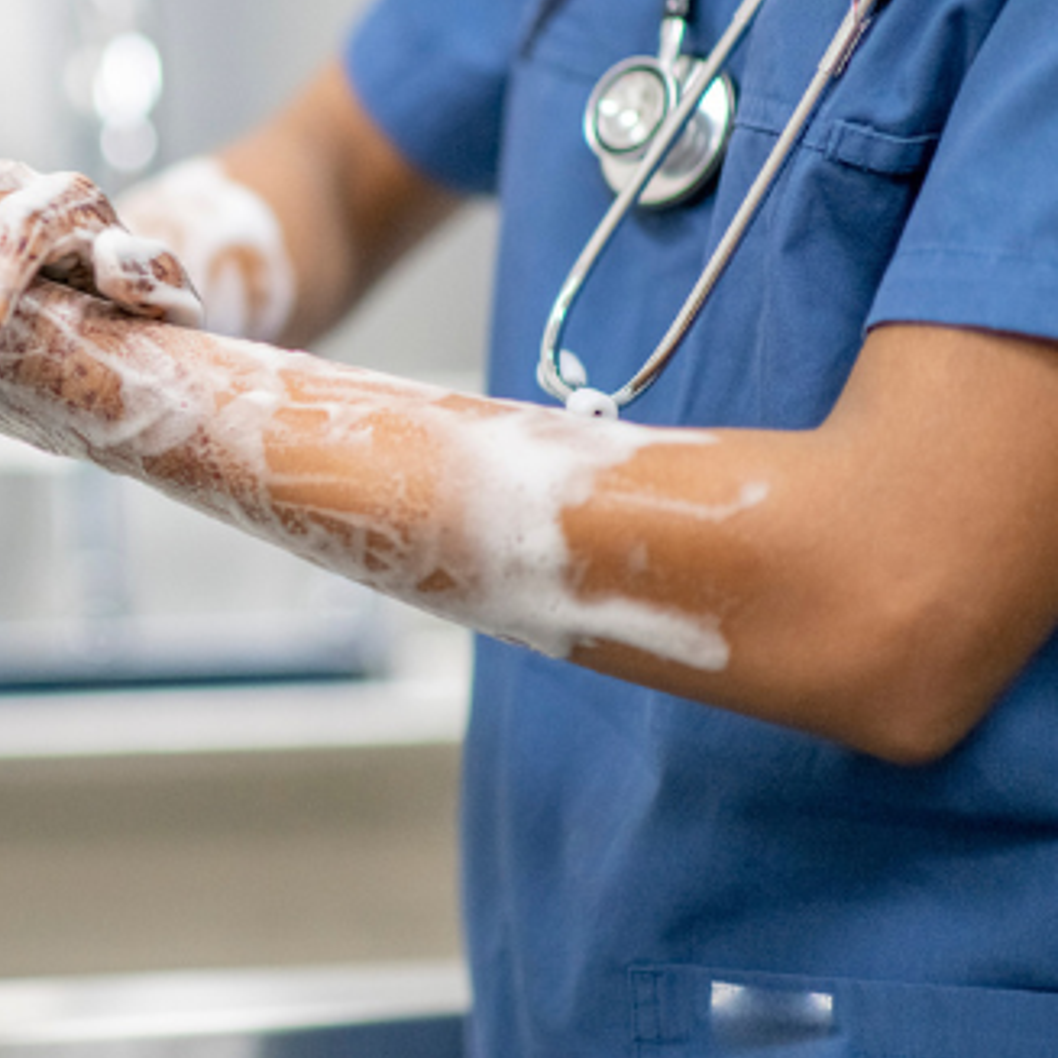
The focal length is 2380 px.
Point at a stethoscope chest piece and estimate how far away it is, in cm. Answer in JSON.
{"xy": [642, 124], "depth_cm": 80.2}
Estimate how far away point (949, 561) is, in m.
0.654
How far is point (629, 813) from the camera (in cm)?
79.5
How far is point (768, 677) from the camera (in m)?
0.671
